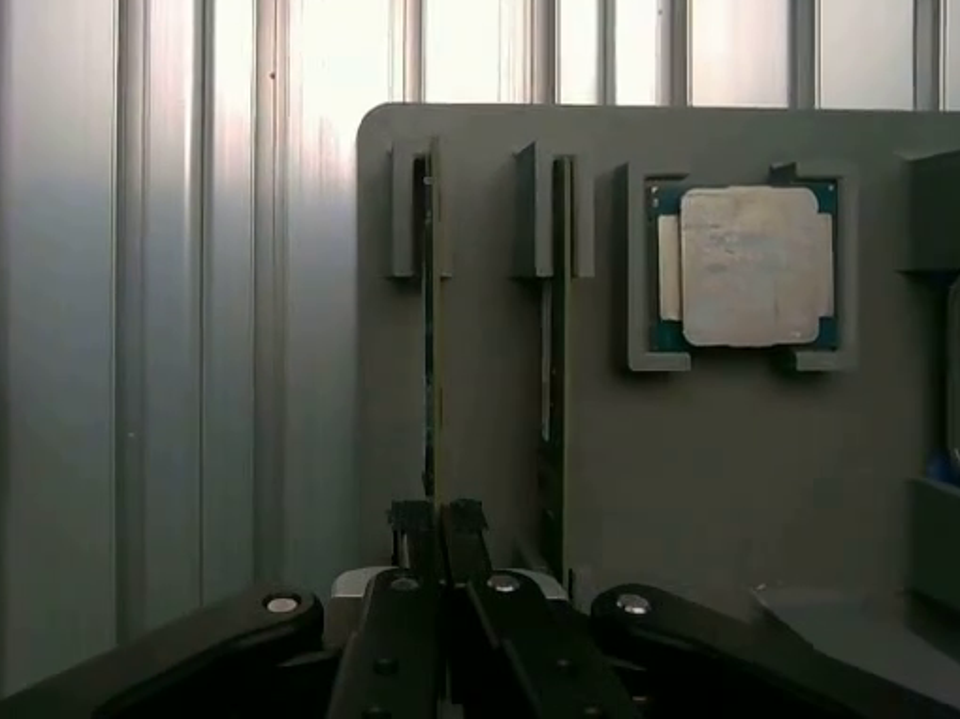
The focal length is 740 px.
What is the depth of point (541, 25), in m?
0.22
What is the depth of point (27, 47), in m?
0.21
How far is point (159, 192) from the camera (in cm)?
21.4
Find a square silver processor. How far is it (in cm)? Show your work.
Location: (757, 243)
Opposite edges: (747, 187), (747, 347)
Apparent size = 347 - 187 = 160 px
True size ~ 4.3 cm
Depth = focal length * true size / apparent size = 740 * 4.3 / 160 = 19.9 cm
